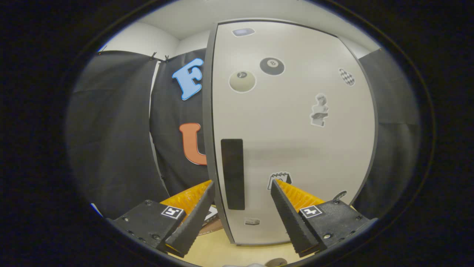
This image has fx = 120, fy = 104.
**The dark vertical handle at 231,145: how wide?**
3.4 centimeters

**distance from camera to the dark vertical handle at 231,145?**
19.0 centimeters

